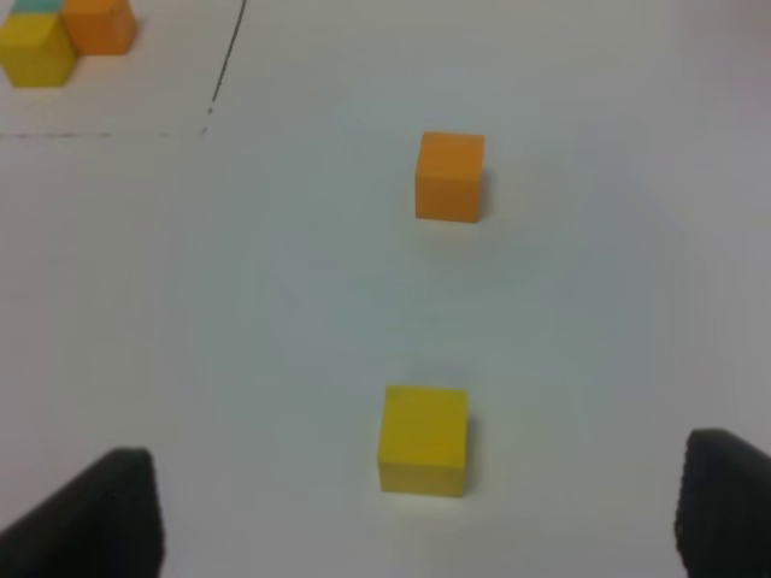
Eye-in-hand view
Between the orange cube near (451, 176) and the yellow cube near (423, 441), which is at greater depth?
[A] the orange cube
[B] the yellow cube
[A]

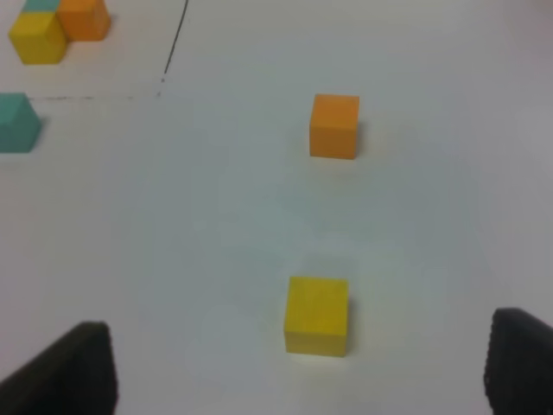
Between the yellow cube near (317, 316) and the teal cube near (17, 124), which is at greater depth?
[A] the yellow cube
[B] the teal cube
[B]

